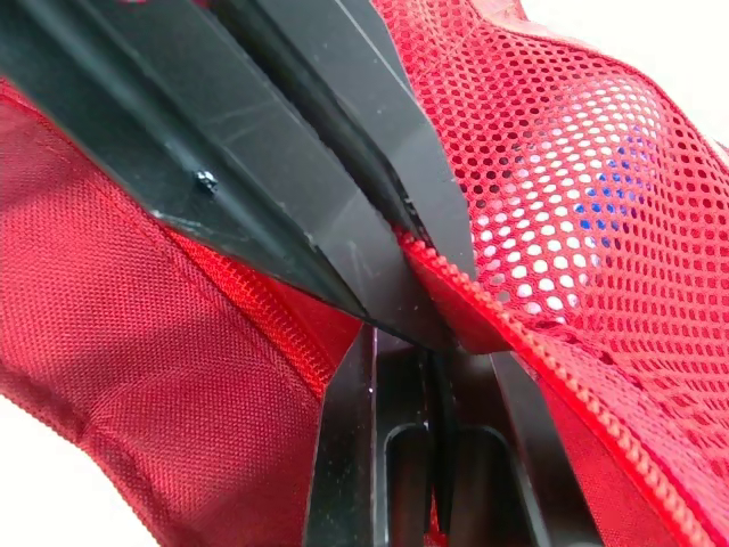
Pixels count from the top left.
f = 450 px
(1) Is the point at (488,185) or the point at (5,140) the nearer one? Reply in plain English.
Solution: The point at (5,140) is nearer.
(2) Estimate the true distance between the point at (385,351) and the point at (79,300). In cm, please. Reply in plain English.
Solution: The distance is about 5.9 centimeters.
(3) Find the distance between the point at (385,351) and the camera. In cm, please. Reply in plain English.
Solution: About 7.1 centimeters.
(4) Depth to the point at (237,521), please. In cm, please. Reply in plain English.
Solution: It's about 8.4 centimeters away.
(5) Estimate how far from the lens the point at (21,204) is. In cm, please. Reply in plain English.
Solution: Looks like 8.5 centimeters.
